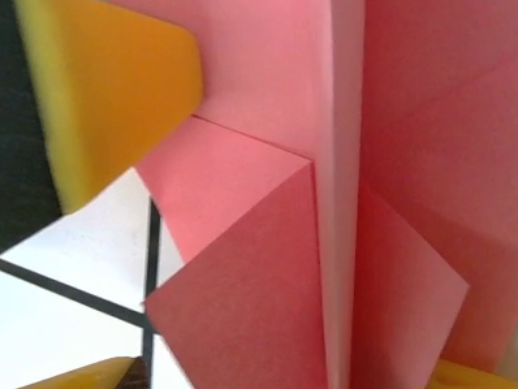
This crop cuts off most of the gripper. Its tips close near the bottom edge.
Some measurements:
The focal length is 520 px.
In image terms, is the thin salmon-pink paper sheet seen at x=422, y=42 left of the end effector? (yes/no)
no
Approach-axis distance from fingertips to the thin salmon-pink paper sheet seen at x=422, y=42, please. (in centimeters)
1.7cm
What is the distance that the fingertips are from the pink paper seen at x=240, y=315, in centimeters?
2.9cm
